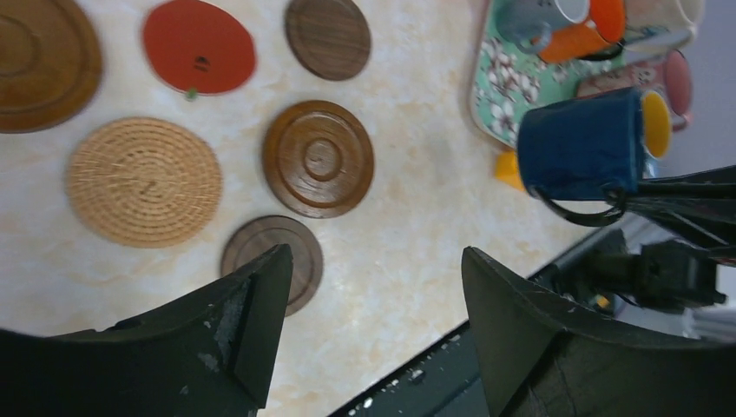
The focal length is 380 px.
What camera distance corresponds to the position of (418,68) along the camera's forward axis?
421mm

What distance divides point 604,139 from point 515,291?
0.24 meters

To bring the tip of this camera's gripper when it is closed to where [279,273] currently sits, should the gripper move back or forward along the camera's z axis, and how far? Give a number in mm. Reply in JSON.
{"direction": "back", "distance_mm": 18}

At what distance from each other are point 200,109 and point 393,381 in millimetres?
319

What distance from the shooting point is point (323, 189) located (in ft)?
1.14

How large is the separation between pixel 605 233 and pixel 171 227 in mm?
618

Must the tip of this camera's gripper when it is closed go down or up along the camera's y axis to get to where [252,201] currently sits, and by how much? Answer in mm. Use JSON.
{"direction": "up", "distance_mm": 26}

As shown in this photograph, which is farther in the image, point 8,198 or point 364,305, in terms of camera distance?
point 364,305

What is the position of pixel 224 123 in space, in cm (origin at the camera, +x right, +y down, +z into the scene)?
(-12.5, -7.1, 31.2)

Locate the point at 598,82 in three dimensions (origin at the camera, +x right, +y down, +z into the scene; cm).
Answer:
(32.5, -18.3, 53.8)

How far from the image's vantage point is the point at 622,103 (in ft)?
0.89

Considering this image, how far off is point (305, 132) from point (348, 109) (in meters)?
0.06

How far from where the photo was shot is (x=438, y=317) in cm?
42.4

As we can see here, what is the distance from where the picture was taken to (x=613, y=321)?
0.260 ft

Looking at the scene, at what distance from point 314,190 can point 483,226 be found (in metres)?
0.23

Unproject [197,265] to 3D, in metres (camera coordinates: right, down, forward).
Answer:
(-0.141, 0.045, 0.299)

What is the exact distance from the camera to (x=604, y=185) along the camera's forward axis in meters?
0.28

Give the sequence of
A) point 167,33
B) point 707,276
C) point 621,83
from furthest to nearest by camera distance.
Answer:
point 621,83
point 707,276
point 167,33

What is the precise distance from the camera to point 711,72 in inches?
24.47

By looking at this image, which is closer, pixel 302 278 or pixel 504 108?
pixel 302 278

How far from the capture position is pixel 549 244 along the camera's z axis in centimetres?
53.3

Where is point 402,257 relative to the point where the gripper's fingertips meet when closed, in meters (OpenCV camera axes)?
(0.030, 0.033, 0.252)

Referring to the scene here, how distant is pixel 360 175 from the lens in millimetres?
369

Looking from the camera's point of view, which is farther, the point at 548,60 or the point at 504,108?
the point at 548,60

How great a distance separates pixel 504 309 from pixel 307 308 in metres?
0.27

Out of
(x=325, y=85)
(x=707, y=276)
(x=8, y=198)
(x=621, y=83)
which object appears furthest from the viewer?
(x=621, y=83)

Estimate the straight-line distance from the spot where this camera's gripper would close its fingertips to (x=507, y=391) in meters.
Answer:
0.07
